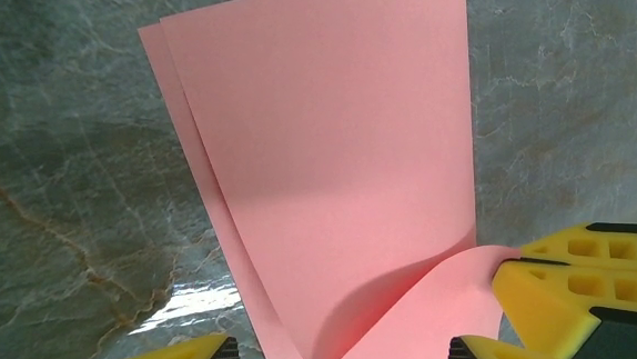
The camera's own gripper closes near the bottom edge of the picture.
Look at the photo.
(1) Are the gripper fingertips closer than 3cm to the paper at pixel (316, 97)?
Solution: No.
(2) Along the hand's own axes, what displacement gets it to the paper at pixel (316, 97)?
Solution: 0.7cm left, 4.5cm up and 4.2cm forward.
